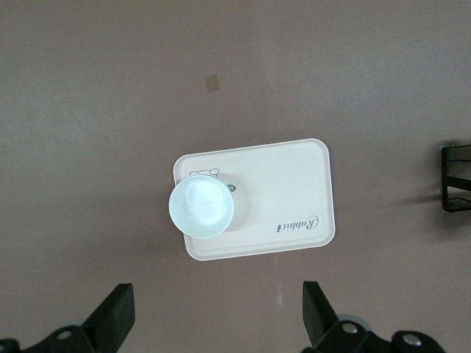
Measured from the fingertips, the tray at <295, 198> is 43 cm away.
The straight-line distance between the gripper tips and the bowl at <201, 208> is 40 cm.
